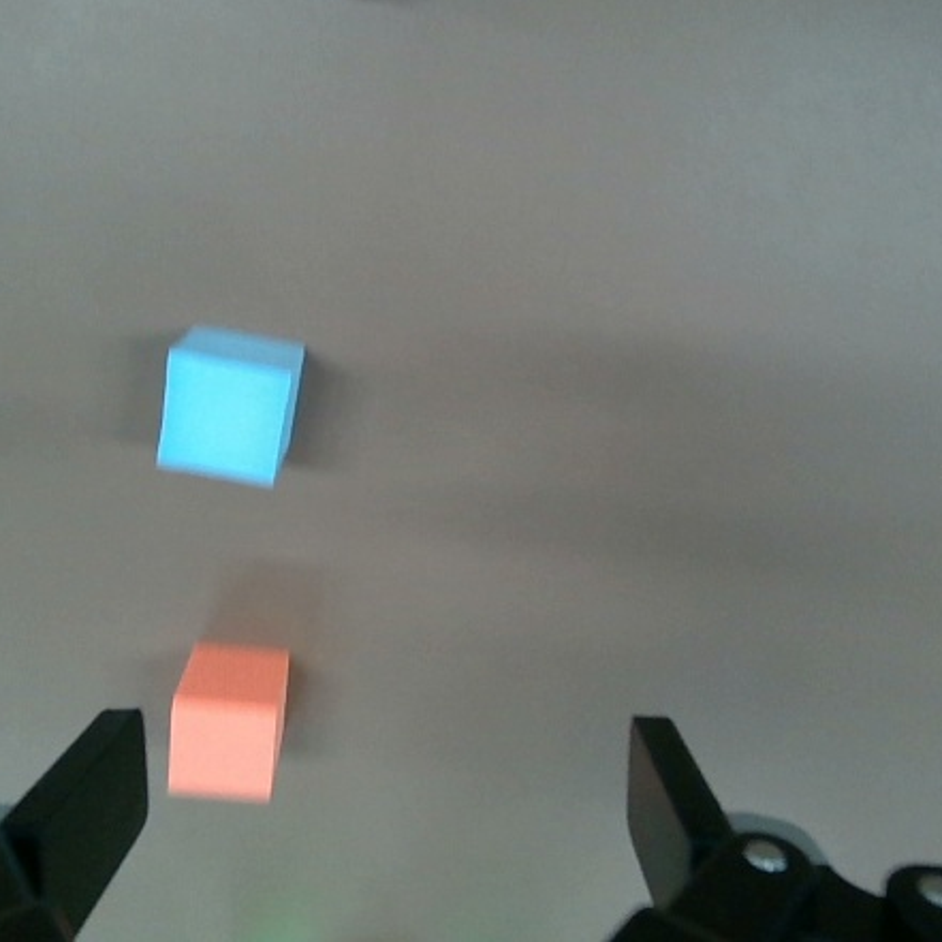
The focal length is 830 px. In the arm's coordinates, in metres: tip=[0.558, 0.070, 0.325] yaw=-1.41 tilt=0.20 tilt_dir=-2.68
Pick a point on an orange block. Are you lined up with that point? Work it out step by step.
Orange block: at (229, 720)
Where the gripper would land: (389, 363)
Offset right in the picture ~ -0.100 m
Offset up in the picture ~ -0.198 m
Picture right, in the arm's axes = (cos(yaw), sin(yaw)) = (cos(-1.41), sin(-1.41)) = (0.160, -0.987)
Picture up, in the arm's axes = (-sin(yaw), cos(yaw)) = (0.987, 0.160)
Move = offset right * picture right + offset up * picture up = -0.100 * (0.160, -0.987) + (-0.198) * (0.987, 0.160) = (-0.211, 0.067) m
New position = tip + move = (0.558, 0.070) + (-0.211, 0.067) = (0.347, 0.137) m
Distance to move = sqrt((-0.211)**2 + 0.067**2) = 0.221 m
Lined up (within 0.02 m)? 0.221 >= 0.02, so no
